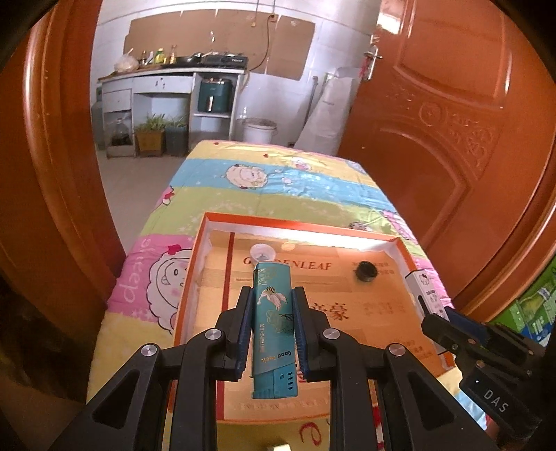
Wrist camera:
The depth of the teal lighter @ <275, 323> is 10.5cm.
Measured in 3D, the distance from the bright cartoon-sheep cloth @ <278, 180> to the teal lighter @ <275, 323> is 35.6cm.
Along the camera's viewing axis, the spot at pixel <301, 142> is 148.0cm out.
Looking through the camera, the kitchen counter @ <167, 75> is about 105.4cm away.
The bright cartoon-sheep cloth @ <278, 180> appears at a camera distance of 42.4cm.
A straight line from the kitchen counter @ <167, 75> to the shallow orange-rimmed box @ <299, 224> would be 159.4cm long.
